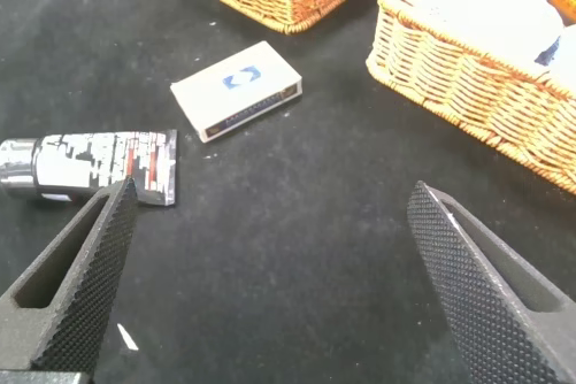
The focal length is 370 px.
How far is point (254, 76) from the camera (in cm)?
31.4
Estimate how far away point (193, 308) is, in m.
0.241
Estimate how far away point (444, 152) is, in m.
0.269
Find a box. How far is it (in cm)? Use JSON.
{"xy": [251, 82], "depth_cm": 31.2}
